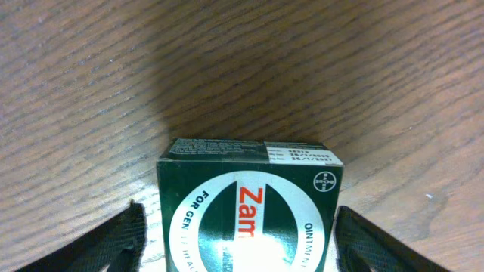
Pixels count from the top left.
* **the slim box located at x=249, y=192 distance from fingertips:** 1.0in
